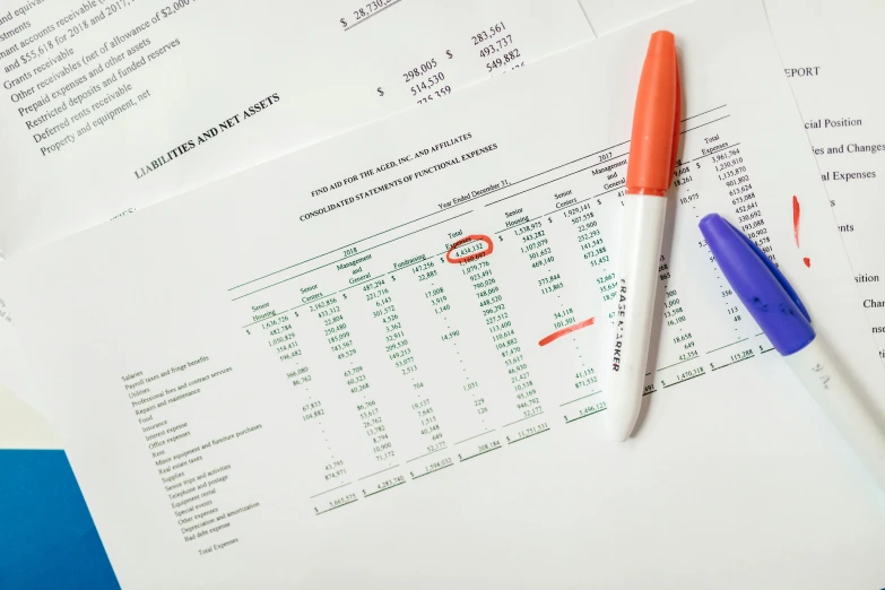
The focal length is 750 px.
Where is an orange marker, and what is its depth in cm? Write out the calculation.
Pixel: (643, 227)
Opposite edges: (619, 437), (664, 31)
Apparent size = sqrt((664 - 619)^2 + (437 - 31)^2) = 408 px
Physical size ≈ 13.7 cm
Distance from the camera = focal length * physical size / apparent size = 750 * 13.7 / 408 = 25.2 cm
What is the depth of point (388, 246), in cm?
26.6
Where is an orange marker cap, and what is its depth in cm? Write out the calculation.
Pixel: (656, 120)
Opposite edges: (648, 193), (665, 31)
Apparent size = sqrt((665 - 648)^2 + (193 - 31)^2) = 163 px
Physical size ≈ 5.4 cm
Distance from the camera = focal length * physical size / apparent size = 750 * 5.4 / 163 = 24.8 cm
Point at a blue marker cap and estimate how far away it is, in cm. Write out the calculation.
Pixel: (758, 286)
Opposite edges: (708, 215), (804, 347)
Apparent size = sqrt((804 - 708)^2 + (347 - 215)^2) = 163 px
Physical size ≈ 5.4 cm
Distance from the camera = focal length * physical size / apparent size = 750 * 5.4 / 163 = 24.8 cm
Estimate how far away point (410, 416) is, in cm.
27.0
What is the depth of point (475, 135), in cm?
26.2
